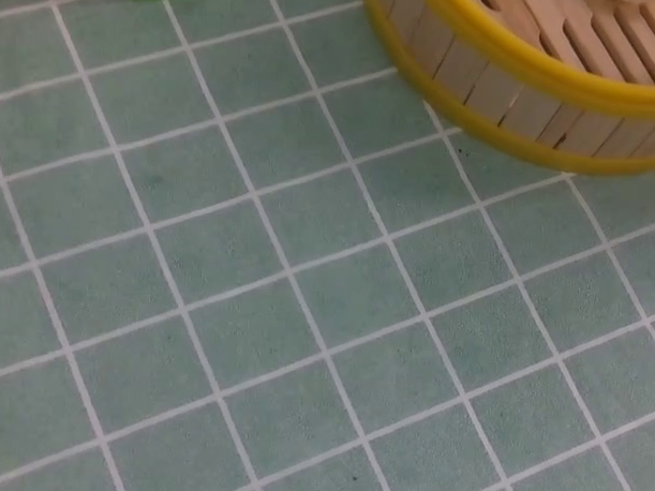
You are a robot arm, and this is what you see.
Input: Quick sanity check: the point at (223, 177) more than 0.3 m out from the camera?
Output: yes
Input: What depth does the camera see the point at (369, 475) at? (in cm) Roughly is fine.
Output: 40 cm
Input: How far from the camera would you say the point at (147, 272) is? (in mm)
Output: 422 mm
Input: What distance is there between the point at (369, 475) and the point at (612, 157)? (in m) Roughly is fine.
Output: 0.19 m
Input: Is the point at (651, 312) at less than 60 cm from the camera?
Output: yes
